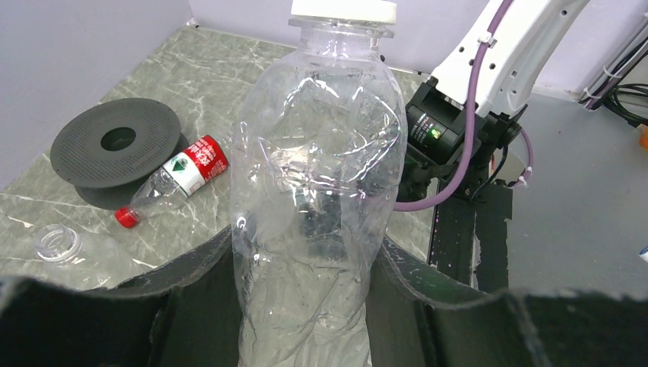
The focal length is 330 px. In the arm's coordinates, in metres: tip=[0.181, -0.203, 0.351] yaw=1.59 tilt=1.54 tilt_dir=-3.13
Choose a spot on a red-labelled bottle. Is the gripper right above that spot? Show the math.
Red-labelled bottle: pixel (199, 164)
Spot straight below the gripper: (309, 224)
Offset right in the image ~ -0.192 m
Offset up in the image ~ 0.270 m
Image right, in the arm's axes = (cos(yaw), sin(yaw)) = (cos(1.59), sin(1.59)) = (-0.019, 1.000)
Image up, in the arm's axes = (-sin(yaw), cos(yaw)) = (-1.000, -0.019)
Move = offset right * image right + offset up * image up = -0.192 * (-0.019, 1.000) + 0.270 * (-1.000, -0.019) = (-0.266, -0.197) m
Goal = tip + move = (0.181, -0.203) + (-0.266, -0.197) = (-0.085, -0.400) m
Distance to move = sqrt((-0.266)**2 + (-0.197)**2) = 0.331 m
Lined up (within 0.02 m)? 0.331 >= 0.02, so no
